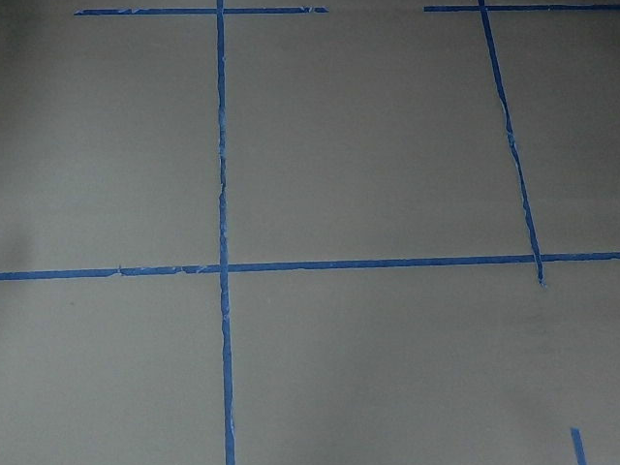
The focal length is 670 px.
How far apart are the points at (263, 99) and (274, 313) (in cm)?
30.2
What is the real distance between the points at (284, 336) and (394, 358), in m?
0.134
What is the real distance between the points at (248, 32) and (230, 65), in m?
0.061
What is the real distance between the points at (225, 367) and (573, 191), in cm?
51.6
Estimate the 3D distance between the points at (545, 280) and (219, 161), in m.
0.446
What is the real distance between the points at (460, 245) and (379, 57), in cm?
30.1
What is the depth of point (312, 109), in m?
0.933
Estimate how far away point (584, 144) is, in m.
0.929
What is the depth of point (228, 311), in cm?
81.2
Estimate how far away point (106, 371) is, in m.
0.777
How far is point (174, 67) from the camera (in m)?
0.956
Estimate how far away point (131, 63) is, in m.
0.956
